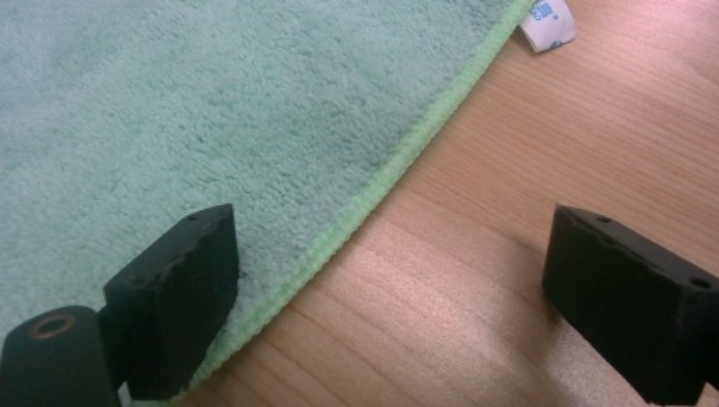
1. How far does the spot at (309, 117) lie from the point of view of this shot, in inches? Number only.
4.2
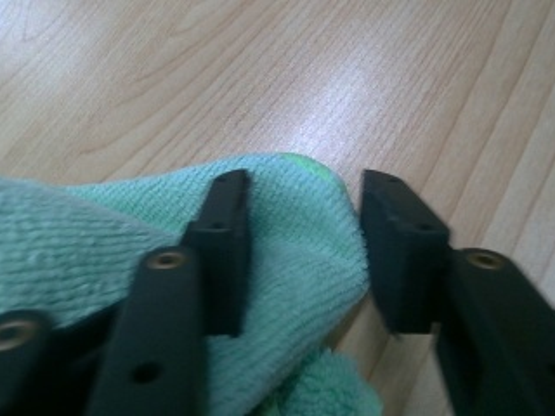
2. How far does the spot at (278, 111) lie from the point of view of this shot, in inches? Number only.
4.9
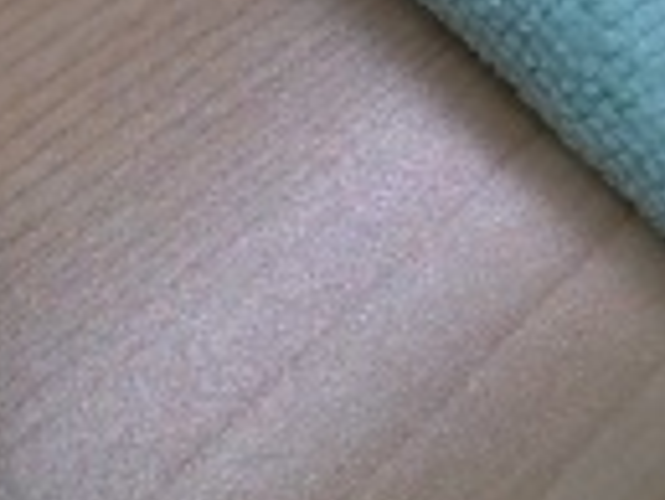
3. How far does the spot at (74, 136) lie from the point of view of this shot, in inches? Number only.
4.1
